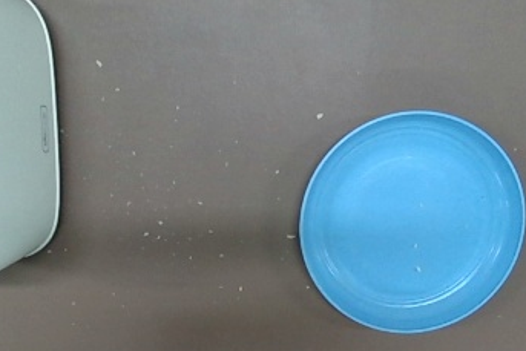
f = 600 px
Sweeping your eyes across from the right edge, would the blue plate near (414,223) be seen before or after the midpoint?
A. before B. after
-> A
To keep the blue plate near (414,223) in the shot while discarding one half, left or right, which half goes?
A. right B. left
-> B
